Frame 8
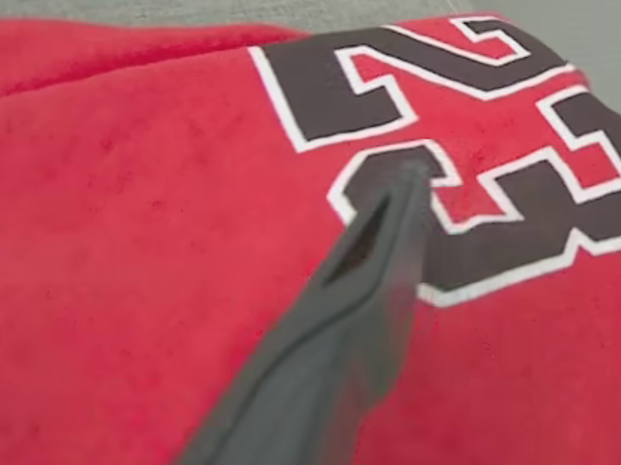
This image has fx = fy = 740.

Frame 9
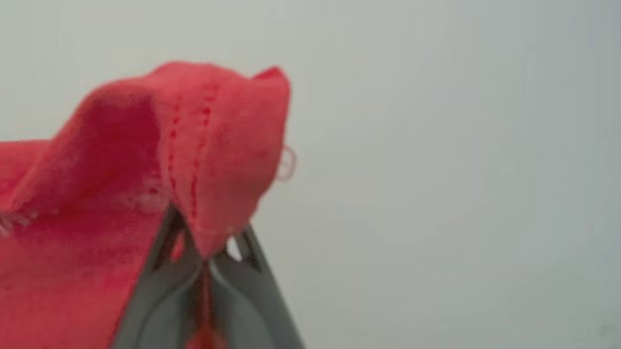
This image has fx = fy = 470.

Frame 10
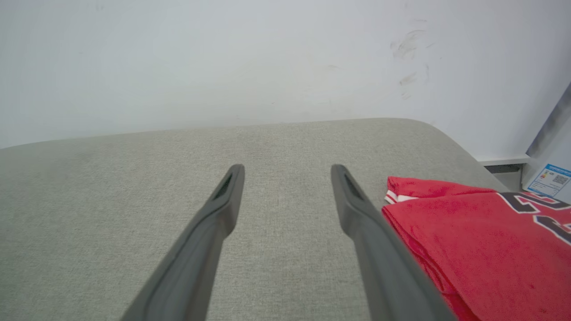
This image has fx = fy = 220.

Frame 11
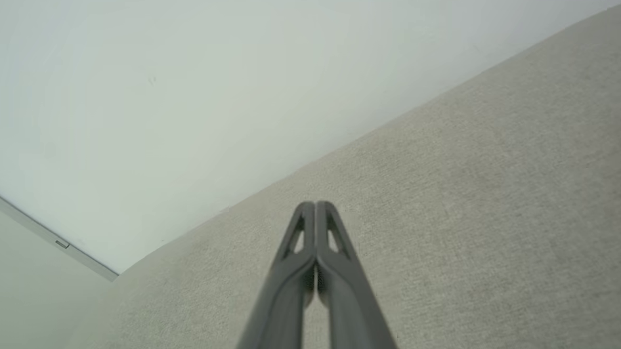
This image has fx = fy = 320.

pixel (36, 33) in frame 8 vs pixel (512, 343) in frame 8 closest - pixel (512, 343) in frame 8
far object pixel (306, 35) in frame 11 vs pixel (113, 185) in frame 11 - pixel (113, 185) in frame 11
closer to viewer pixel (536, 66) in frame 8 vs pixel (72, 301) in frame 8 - pixel (72, 301) in frame 8
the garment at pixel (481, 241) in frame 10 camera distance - 8 inches
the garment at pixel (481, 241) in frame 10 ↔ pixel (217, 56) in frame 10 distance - 24 inches
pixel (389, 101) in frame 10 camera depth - 24 inches
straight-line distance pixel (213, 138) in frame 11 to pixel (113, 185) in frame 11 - 13 inches
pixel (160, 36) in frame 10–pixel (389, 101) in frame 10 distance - 25 inches
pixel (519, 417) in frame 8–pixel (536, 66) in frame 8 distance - 4 inches
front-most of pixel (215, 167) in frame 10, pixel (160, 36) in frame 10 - pixel (215, 167) in frame 10
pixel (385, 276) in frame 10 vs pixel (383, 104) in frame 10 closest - pixel (385, 276) in frame 10
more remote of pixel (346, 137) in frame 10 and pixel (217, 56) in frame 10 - pixel (217, 56) in frame 10
